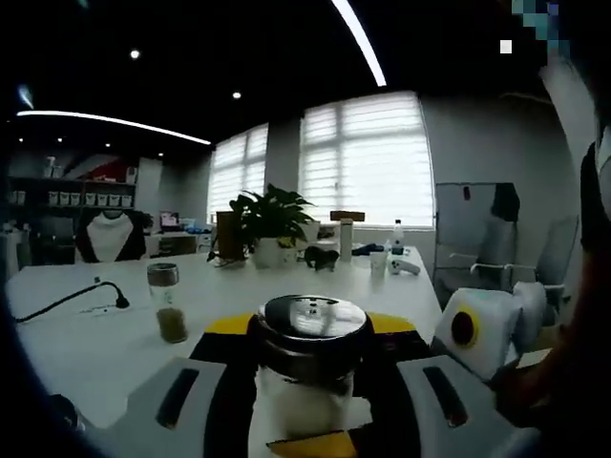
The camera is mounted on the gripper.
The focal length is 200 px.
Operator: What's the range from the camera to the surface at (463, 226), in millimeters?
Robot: Maybe 1476 mm.
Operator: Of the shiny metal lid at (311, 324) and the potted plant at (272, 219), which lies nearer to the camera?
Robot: The shiny metal lid is closest.
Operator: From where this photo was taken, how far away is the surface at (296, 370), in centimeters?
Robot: Estimated at 7.0 cm.
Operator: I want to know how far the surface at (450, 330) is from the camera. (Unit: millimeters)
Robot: Somewhere near 101 mm.
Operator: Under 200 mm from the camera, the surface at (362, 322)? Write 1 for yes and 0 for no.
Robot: 1
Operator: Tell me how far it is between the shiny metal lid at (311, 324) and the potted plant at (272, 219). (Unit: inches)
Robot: 31.4 in
